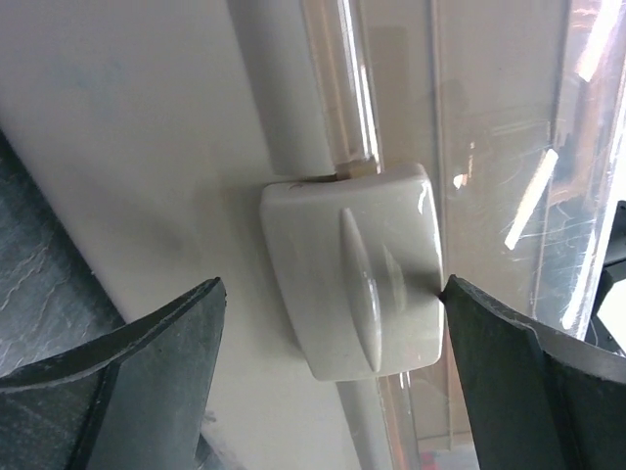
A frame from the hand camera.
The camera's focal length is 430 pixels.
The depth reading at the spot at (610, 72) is 125 mm.
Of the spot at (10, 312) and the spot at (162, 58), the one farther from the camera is the spot at (10, 312).
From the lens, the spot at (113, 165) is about 140 mm away.
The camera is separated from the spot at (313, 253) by 139 mm.
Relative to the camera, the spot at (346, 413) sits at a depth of 219 mm.
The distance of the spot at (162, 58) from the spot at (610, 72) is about 135 mm.
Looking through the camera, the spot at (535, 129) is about 135 mm away.
